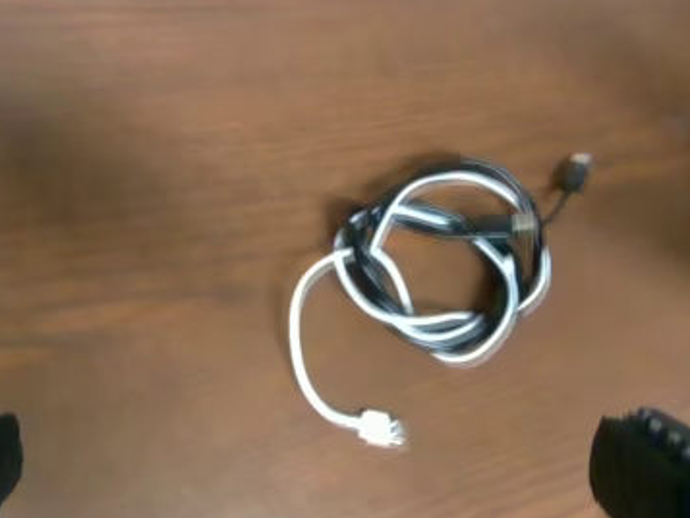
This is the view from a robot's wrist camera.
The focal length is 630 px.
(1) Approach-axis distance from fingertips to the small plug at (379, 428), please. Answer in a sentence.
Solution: Along where the gripper points, the separation between its tips and the small plug at (379, 428) is 191 mm.
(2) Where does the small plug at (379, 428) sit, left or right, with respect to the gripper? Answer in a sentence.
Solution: Compared with the jaws, the small plug at (379, 428) is off to the right.
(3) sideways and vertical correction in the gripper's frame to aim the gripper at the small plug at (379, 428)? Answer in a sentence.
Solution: Move the gripper 39 mm to the right and 182 mm down.
